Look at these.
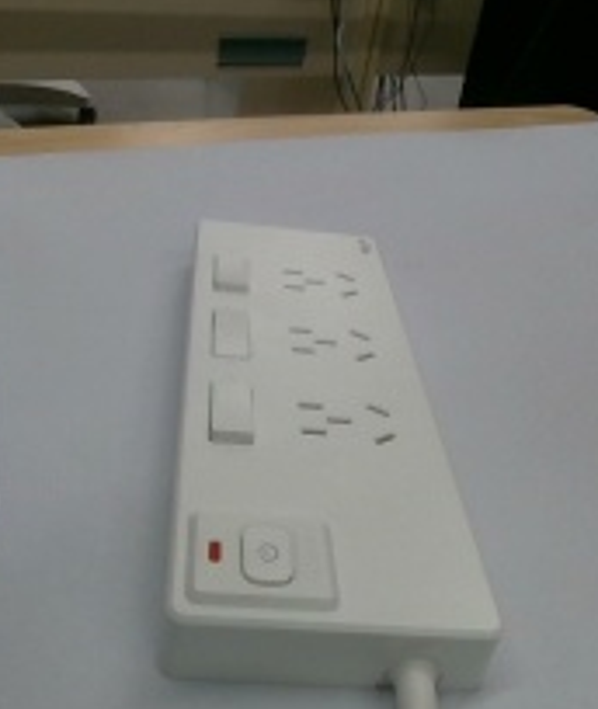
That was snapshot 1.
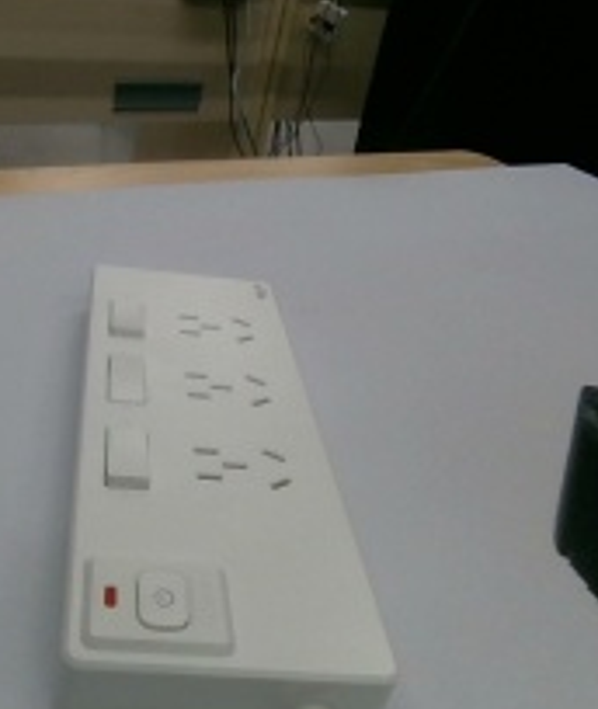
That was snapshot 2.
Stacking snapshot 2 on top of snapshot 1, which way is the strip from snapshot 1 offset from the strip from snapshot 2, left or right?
Right.
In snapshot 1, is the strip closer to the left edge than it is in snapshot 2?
No.
